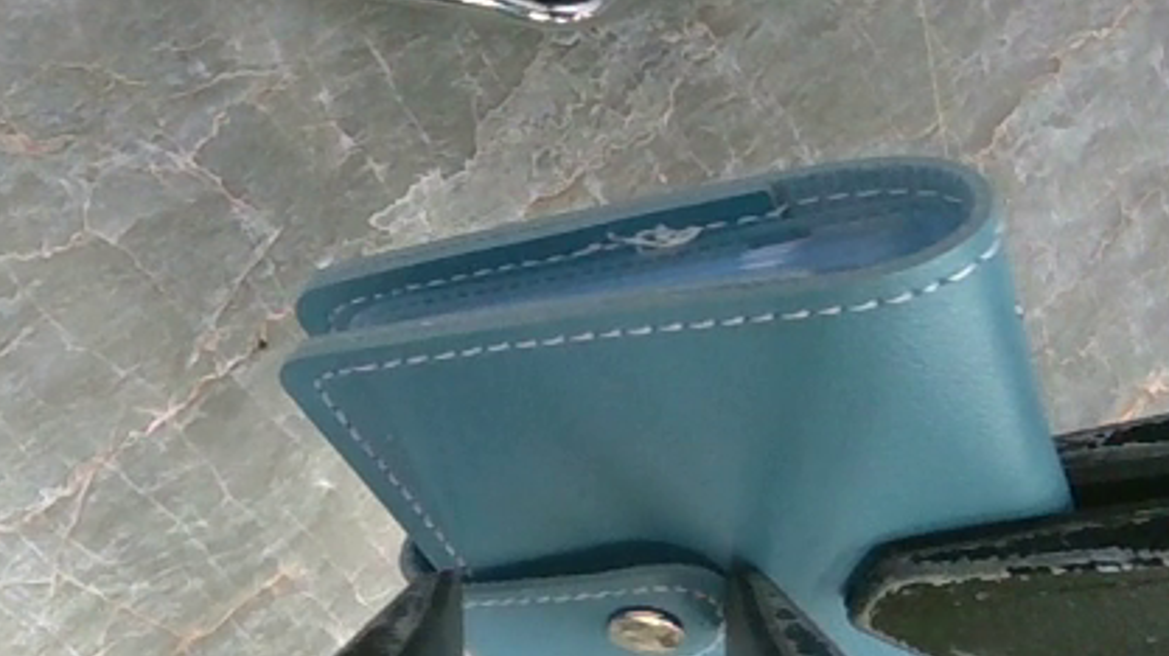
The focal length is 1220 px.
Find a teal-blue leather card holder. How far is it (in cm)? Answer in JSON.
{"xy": [651, 393], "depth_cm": 12.3}
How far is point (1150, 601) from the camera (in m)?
0.127
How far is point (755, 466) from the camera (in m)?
0.129
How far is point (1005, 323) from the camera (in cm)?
11.2
